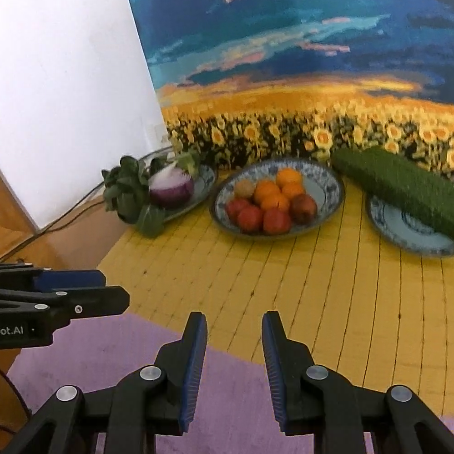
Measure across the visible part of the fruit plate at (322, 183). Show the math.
Actual size ≈ 17.6 cm
Edges: (210, 207), (344, 191)
Size in the image = √((344 − 210)² + (207 − 191)²) = 135 px
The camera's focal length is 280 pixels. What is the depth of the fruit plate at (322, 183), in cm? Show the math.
Distance from the camera = focal length × actual size ÷ size in the image = 280 × 17.6 ÷ 135 = 36.5 cm
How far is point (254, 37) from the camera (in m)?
0.304
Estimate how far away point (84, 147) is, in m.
0.489
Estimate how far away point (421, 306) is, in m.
0.210
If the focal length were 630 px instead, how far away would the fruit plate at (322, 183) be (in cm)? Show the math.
Distance from the camera = focal length × actual size ÷ size in the image = 630 × 17.6 ÷ 135 = 82.1 cm
